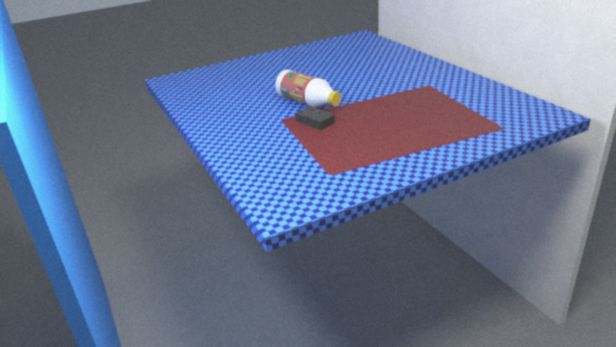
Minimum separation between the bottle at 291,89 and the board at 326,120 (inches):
0.5 inches
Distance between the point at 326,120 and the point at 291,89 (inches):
5.7 inches
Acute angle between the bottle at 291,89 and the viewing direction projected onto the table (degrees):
43 degrees
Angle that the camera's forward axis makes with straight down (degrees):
59 degrees
